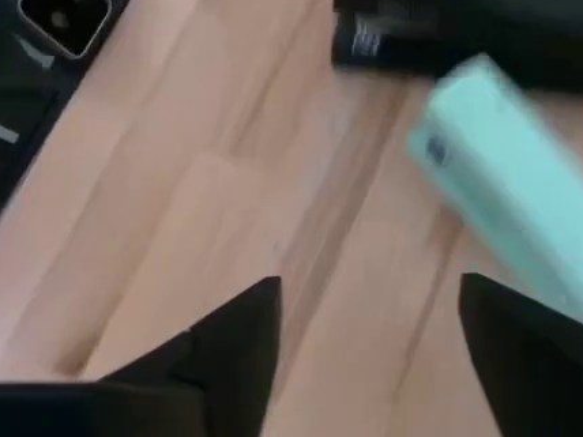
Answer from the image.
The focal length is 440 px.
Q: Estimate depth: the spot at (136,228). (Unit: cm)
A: 23.4
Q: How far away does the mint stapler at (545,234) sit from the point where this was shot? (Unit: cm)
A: 14.6
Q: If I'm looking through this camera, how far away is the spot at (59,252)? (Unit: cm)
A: 24.0
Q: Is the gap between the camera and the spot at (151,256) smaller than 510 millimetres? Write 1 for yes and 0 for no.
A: 1
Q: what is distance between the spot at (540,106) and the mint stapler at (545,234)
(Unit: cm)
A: 9.0
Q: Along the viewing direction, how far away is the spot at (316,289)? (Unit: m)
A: 0.204
